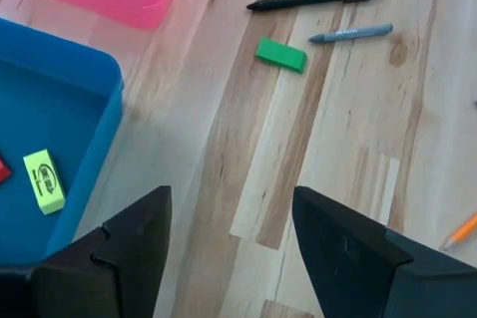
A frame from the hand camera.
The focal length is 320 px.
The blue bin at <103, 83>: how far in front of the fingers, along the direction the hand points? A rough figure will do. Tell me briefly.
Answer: Around 17 cm forward.
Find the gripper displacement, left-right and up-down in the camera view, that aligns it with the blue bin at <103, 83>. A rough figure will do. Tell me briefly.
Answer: 10 cm to the left and 1 cm up, then it's aligned.
